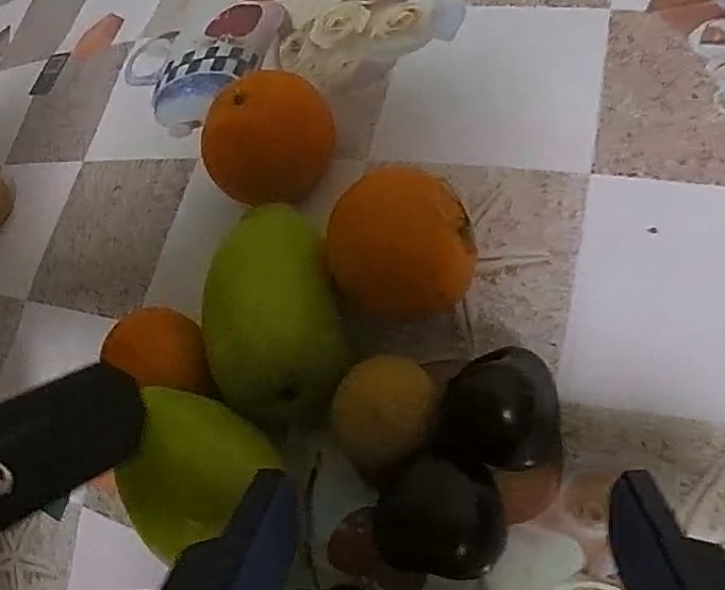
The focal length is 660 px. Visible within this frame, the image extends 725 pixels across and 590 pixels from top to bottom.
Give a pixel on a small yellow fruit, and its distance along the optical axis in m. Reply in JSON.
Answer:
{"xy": [383, 412], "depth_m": 0.140}

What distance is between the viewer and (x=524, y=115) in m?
0.177

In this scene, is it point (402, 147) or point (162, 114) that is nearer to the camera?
point (402, 147)

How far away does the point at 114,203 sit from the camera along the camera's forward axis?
0.231 m

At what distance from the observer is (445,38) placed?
198mm

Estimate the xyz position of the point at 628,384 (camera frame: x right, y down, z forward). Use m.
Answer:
(0.061, 0.021, 0.141)

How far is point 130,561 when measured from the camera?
173 millimetres

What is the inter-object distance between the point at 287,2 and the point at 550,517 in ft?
0.670

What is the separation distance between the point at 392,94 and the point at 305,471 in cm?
11.6

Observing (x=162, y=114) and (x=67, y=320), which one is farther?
(x=162, y=114)

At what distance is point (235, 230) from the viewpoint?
0.539ft

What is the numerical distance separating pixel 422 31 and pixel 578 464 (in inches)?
5.68

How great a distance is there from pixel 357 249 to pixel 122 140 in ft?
0.481

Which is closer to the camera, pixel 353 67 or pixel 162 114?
pixel 353 67

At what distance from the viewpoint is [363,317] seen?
17.0 cm

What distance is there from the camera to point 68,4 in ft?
1.032

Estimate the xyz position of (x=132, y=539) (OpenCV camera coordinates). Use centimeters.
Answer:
(-7.0, 7.1, 17.5)

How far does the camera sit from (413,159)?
18.6cm
